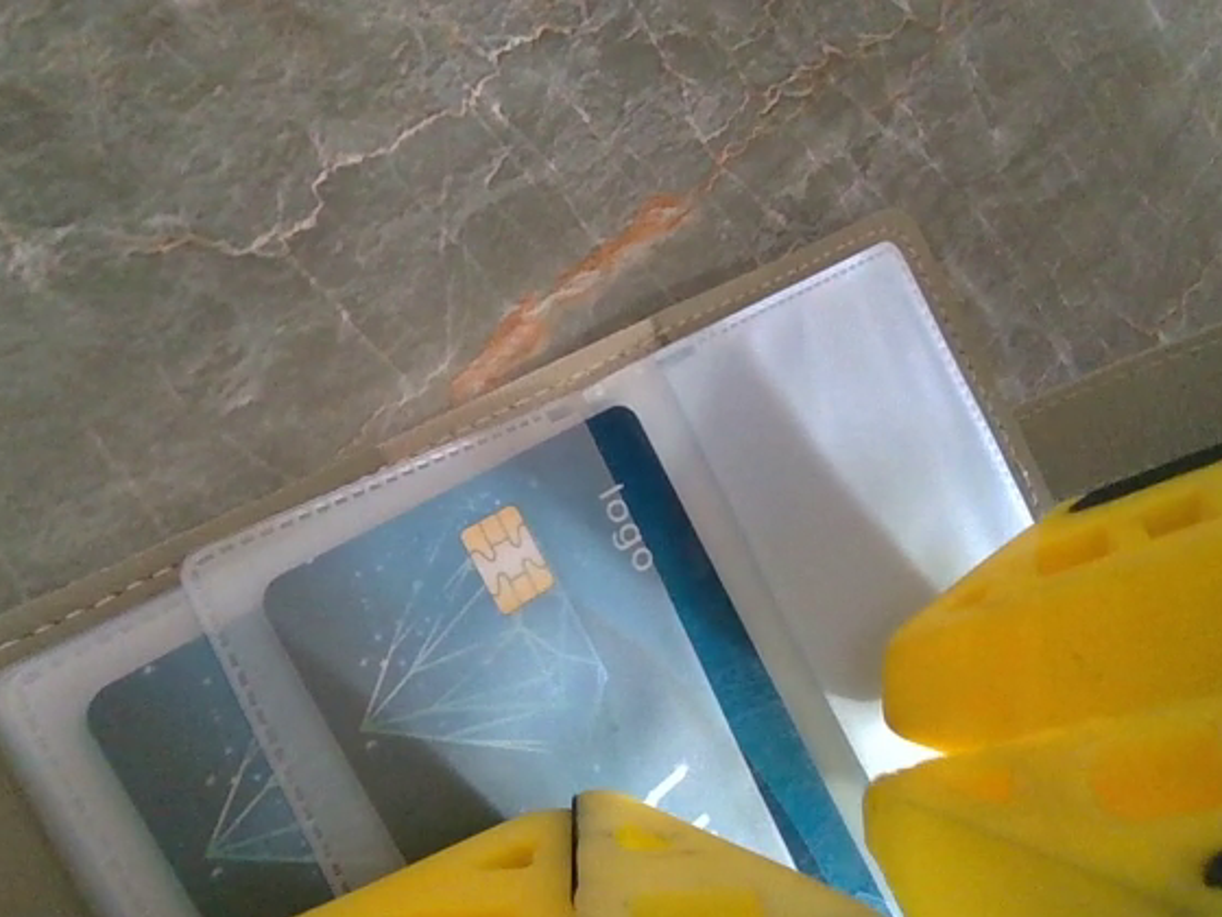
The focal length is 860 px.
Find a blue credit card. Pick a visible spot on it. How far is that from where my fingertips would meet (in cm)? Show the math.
Where the fingertips would meet: at (589, 844), depth ≈ 9.4 cm
Blue credit card: at (529, 642), depth ≈ 10.4 cm
Forward = object depth - fingertip depth = 10.4 - 9.4 = 1.0 cm
Right of the fingertips ≈ -0.7 cm
Down from the fingertips ≈ -2.1 cm
Total distance = sqrt(forward^2 + right^2 + down^2) = sqrt(1.0^2 + (-0.7)^2 + (-2.1)^2) = 2.4 cm
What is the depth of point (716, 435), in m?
0.12
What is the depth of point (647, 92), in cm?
13.3
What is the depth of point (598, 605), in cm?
10.8
